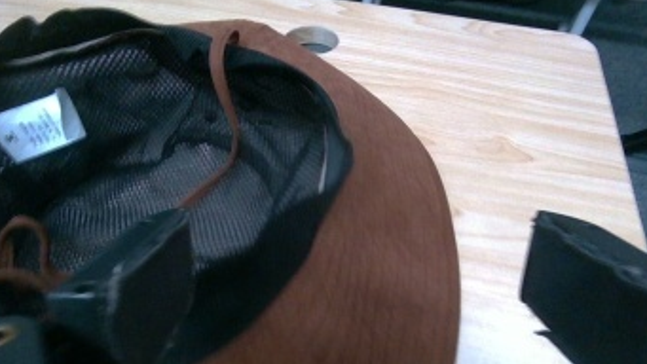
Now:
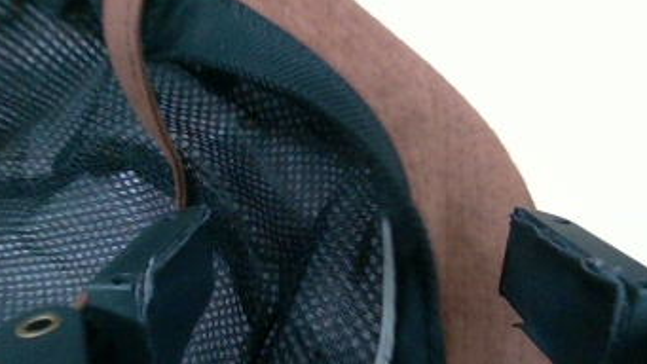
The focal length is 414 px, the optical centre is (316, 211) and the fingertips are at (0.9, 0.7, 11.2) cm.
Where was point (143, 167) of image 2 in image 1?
[211, 140]
